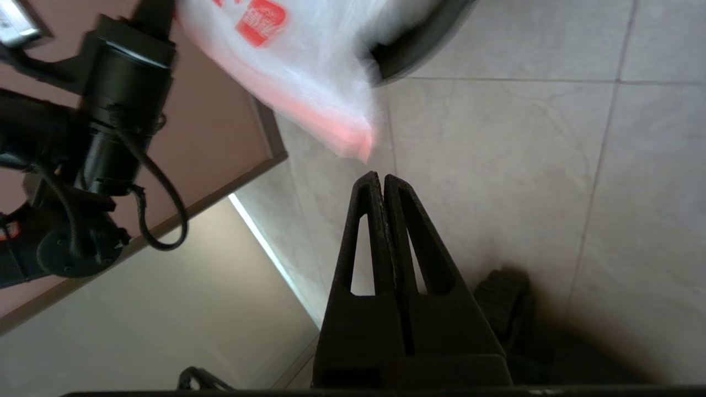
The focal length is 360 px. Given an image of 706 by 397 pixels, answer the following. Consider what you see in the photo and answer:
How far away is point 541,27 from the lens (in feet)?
1.30

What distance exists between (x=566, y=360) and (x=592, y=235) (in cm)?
23.1

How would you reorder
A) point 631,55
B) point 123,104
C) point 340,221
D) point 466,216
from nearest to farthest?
point 123,104
point 631,55
point 466,216
point 340,221

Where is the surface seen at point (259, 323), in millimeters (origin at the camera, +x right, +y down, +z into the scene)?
(-352, 460, 1326)

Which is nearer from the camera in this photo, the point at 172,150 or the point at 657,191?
the point at 657,191

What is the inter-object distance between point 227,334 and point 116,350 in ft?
1.10

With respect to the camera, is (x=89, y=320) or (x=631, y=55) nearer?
(x=631, y=55)

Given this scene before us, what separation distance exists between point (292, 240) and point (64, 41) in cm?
69.3

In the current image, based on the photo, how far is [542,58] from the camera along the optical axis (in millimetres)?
411

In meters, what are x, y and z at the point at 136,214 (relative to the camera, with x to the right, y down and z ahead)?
(-0.404, 0.025, 0.659)

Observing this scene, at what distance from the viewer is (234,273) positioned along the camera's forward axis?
118.0cm

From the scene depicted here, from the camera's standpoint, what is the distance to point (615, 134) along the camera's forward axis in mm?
406

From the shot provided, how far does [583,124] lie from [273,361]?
55.01 inches

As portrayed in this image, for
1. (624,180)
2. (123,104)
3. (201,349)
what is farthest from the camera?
(201,349)

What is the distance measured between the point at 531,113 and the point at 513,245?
224mm

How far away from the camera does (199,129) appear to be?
2.277 feet

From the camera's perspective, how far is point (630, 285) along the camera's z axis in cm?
49.0

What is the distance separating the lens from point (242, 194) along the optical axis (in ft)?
3.62

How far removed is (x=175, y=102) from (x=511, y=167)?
0.58 m

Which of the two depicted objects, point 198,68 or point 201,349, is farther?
point 201,349

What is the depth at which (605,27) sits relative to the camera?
0.36 meters

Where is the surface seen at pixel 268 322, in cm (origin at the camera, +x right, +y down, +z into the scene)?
(-32.4, 46.4, 135.0)

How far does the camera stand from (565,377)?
1.820 feet
